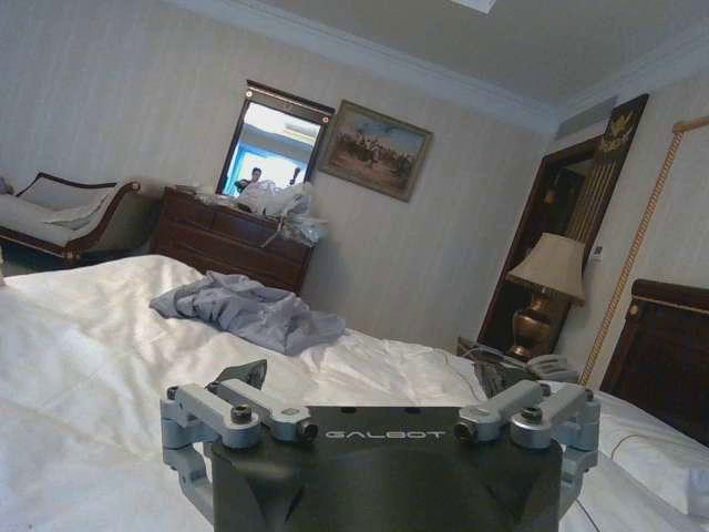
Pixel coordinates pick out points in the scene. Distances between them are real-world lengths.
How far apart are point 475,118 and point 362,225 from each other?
4.309 feet

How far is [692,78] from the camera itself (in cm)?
217.3

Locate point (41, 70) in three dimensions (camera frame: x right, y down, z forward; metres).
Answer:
(-2.522, -1.633, 3.529)

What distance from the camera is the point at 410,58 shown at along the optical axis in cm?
356.4

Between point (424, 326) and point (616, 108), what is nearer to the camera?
point (616, 108)

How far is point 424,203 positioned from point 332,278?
1015 millimetres

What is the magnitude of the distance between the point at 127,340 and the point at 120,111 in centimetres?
340.7

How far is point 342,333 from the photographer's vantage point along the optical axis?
64.59 inches

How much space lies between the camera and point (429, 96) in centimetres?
362.5

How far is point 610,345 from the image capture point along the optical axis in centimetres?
210.8

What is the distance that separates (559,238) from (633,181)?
1.685 ft

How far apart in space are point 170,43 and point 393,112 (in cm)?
192.4

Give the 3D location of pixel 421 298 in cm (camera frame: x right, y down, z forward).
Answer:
(62.8, 25.5, 377.6)

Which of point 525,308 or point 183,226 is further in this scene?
point 183,226

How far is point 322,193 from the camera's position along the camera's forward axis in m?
3.679

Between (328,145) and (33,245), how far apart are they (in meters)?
2.264

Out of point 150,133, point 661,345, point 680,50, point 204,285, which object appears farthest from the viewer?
point 150,133

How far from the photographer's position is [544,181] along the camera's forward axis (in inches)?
140.98

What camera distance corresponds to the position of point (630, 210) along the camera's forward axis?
2.309 metres

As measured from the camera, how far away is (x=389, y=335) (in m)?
3.793

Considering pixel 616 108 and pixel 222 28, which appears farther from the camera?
pixel 222 28

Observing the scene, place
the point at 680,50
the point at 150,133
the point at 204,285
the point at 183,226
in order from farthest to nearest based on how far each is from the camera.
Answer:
the point at 150,133, the point at 183,226, the point at 680,50, the point at 204,285

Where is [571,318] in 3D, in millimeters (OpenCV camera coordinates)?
(1297, 289, 2525)
